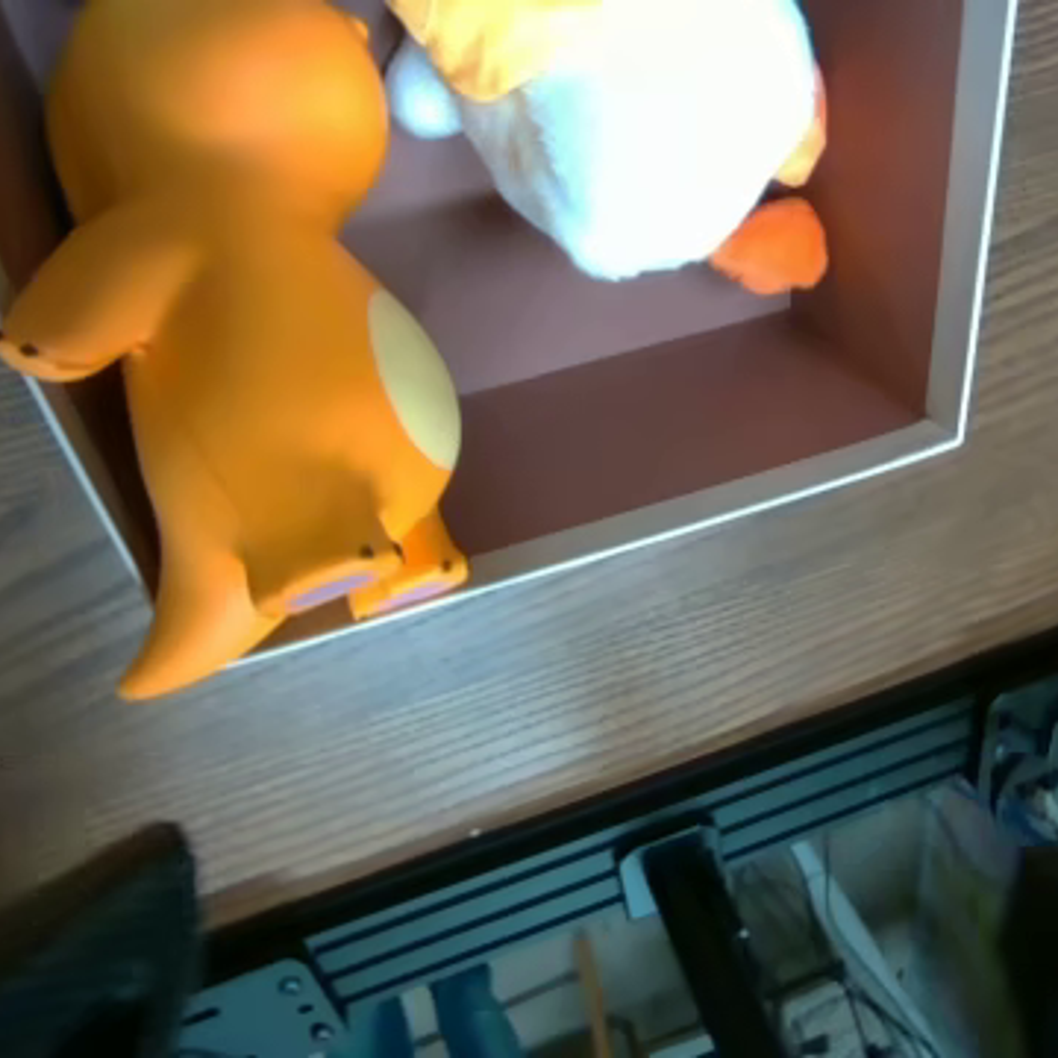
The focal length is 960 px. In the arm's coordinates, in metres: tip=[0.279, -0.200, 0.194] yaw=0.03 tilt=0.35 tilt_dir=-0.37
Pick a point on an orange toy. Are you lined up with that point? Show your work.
Orange toy: pixel (201, 289)
Spot straight below the gripper: (426, 414)
Offset right in the picture ≈ -0.035 m
Offset up in the picture ≈ 0.023 m
Picture right, in the arm's axes = (cos(yaw), sin(yaw)) = (cos(0.03), sin(0.03)) = (1.000, 0.030)
Picture up, in the arm's axes = (-sin(yaw), cos(yaw)) = (-0.030, 1.000)
Move = offset right * picture right + offset up * picture up = -0.035 * (1.000, 0.030) + 0.023 * (-0.030, 1.000) = (-0.036, 0.022) m
New position = tip + move = (0.279, -0.200) + (-0.036, 0.022) = (0.243, -0.178) m
Length of the move = sqrt((-0.036)^2 + 0.022^2) = 0.042 m
Lined up (within 0.02 m)? 0.042 >= 0.02, so no
